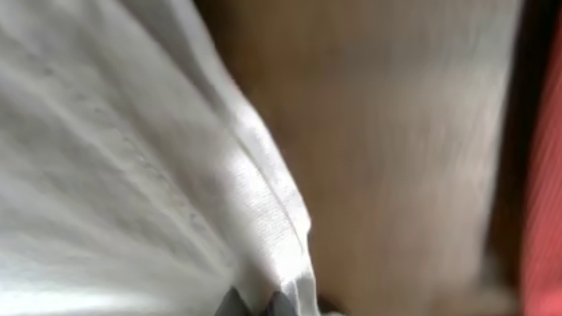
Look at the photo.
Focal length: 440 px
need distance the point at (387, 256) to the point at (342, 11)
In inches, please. 2.1 inches
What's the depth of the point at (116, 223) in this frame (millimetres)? 83 millimetres
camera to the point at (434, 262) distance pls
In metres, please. 0.096 metres
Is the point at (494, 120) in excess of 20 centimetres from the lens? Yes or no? no
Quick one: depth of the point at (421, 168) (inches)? 3.2 inches
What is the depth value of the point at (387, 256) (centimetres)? 9.4 centimetres
